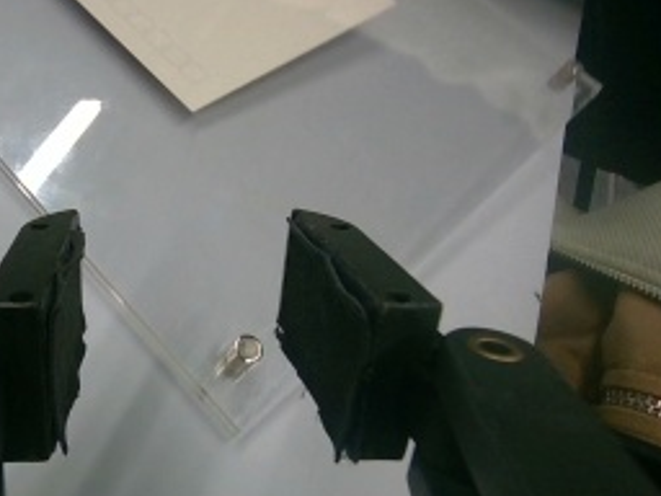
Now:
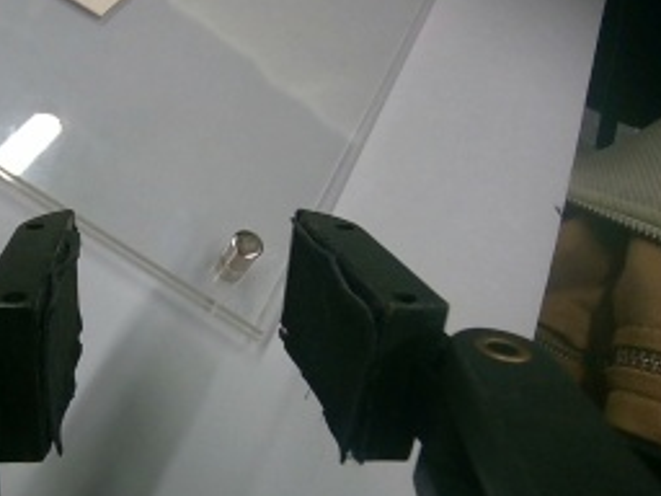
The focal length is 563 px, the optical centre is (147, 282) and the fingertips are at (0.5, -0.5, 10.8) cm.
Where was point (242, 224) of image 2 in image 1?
[247, 327]
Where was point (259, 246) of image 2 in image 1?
[258, 351]
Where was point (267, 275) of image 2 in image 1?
[262, 380]
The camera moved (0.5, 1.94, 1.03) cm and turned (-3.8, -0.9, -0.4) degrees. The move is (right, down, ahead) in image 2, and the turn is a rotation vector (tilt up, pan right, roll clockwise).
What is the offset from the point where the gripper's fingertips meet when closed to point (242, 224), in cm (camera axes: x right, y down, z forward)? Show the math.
In image 1: (247, 327)
Lens distortion: small
Corrected for the turn = (247, 327) rotated by (3.8, 0.9, 0.4) degrees = (256, 290)
Shift in y = 290 - 224 = 66 px
Pixels from centre = 290 - 282 = 8 px
Depth = (focal length × move down - pixels from centre × move ahead) / shift = (563 × 1.94 - 8 × 1.03) / 66 = (1092.22 - 8.24) / 66 = 1083.98 / 66 = 16.4 cm
Right of the camera = (x - centre x) × depth / focal length = (242 - 147) × 16.4 / 563 = 2.8 cm
Down from the camera = (y - centre y) × depth / focal length = (224 - 282) × 16.4 / 563 = -1.7 cm
From the fingertips = (right, down, depth) - fingertips = (2.8, -1.7, 16.4) - (0.5, -0.5, 10.8) = (2.3, -1.2, 5.6) cm
If I closed now, would that point be between the fingertips? no
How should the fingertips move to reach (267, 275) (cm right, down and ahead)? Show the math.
In image 1: (262, 380)
Lens distortion: small
Corrected for the turn = (262, 380) rotated by (3.8, 0.9, 0.4) degrees = (270, 343)
Shift in y = 343 - 275 = 68 px
Pixels from centre = 343 - 282 = 61 px
Depth = (focal length × move down - pixels from centre × move ahead) / shift = (563 × 1.94 - 61 × 1.03) / 68 = (1092.22 - 62.83) / 68 = 1029.39 / 68 = 15.1 cm
Right of the camera = (x - centre x) × depth / focal length = (267 - 147) × 15.1 / 563 = 3.2 cm
Down from the camera = (y - centre y) × depth / focal length = (275 - 282) × 15.1 / 563 = -0.2 cm
From the fingertips = (right, down, depth) - fingertips = (3.2, -0.2, 15.1) - (0.5, -0.5, 10.8) = (2.7, 0.3, 4.3) cm
If I closed now, would that point be between the fingertips? no
